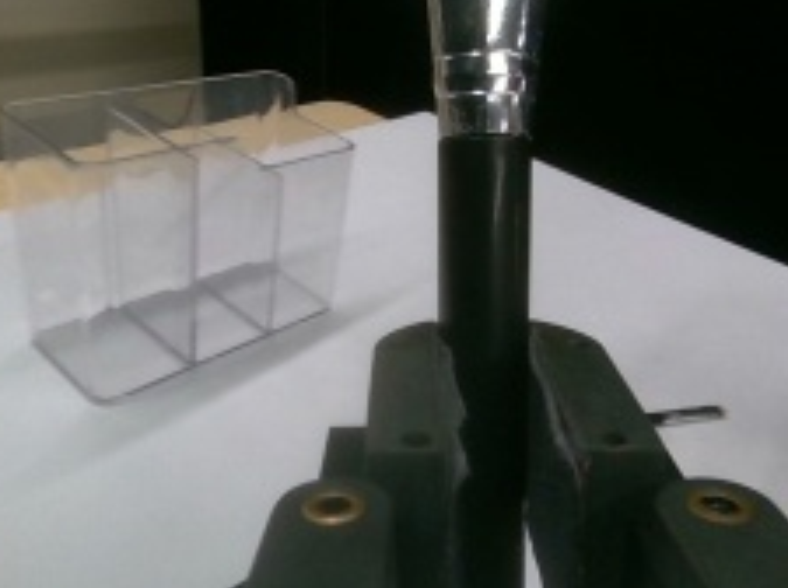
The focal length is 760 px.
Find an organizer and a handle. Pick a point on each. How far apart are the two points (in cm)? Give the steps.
Organizer: pixel (176, 218), depth ≈ 27.4 cm
Handle: pixel (485, 358), depth ≈ 8.6 cm
Difference across the image ≈ 10.4 cm
Depth difference = 27.4 − 8.6 = 18.8 cm
Straight-line distance = √(difference across the image² + depth difference²) = √(10.4² + 18.8²) = 21.5 cm
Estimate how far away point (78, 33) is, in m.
1.53
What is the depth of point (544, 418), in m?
0.08
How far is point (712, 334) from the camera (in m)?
0.42
